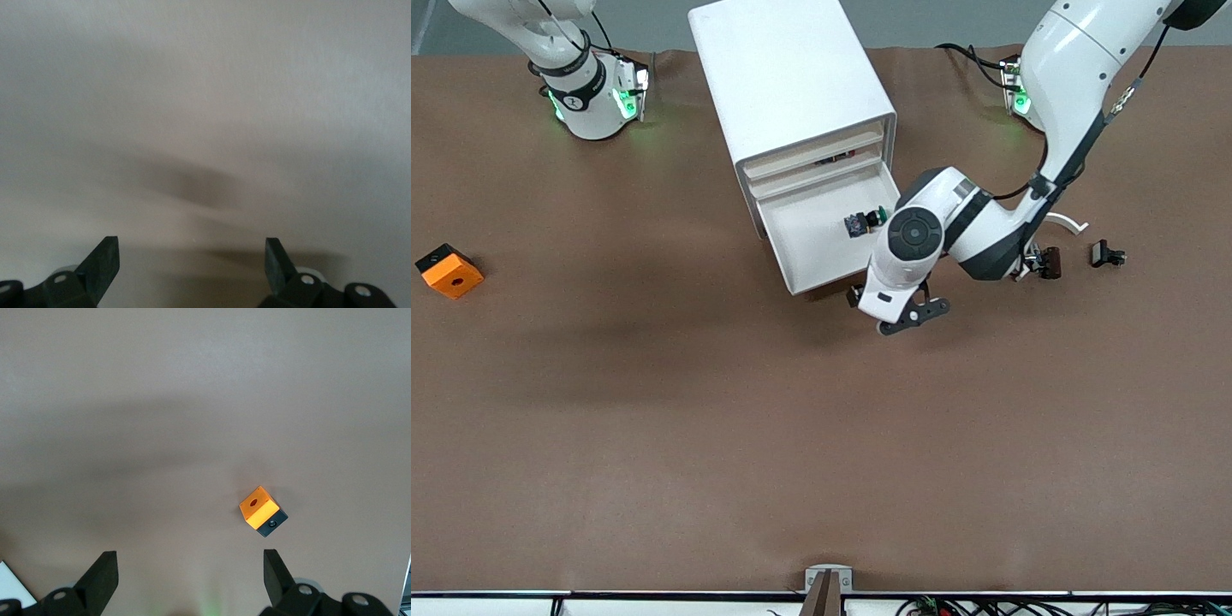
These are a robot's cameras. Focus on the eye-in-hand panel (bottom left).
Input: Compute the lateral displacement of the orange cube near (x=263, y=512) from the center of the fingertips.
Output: 133 mm right
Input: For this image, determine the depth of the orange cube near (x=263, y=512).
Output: 530 mm
